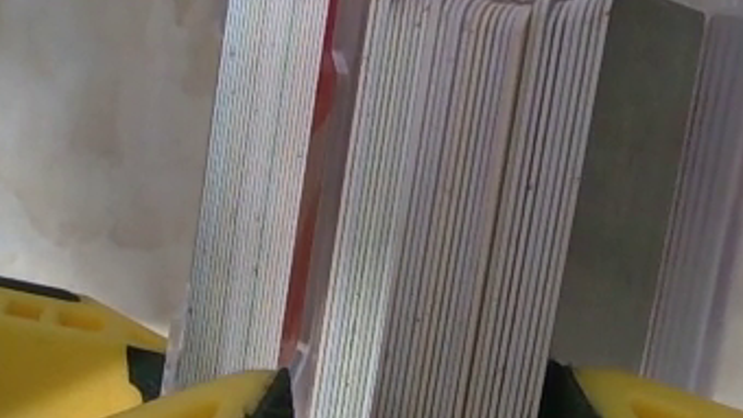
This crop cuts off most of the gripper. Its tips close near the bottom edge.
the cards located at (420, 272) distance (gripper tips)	0.8 in
